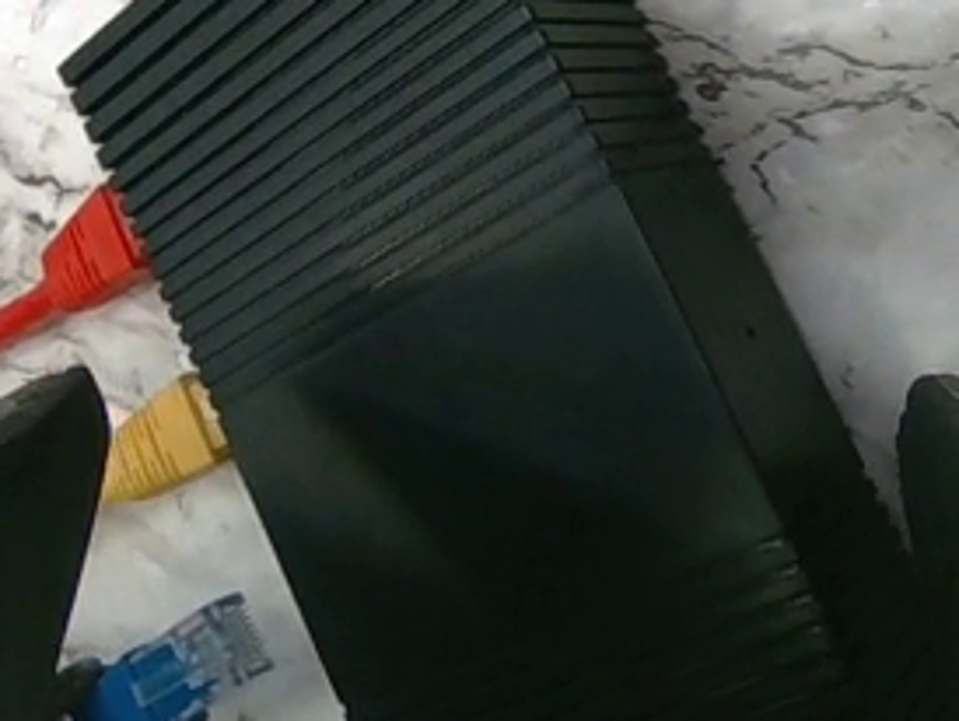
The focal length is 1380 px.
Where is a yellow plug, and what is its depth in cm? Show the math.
Position in the image: (169, 439)
Edges: (137, 412), (174, 488)
Span in the image = √((174 - 137)² + (488 - 412)²) = 85 px
Actual span ≈ 1.2 cm
Distance from the camera = focal length · actual span / span in the image = 1380 · 1.2 / 85 = 19.5 cm
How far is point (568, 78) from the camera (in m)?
0.14
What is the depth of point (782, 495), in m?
0.14
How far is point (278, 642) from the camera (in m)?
0.20
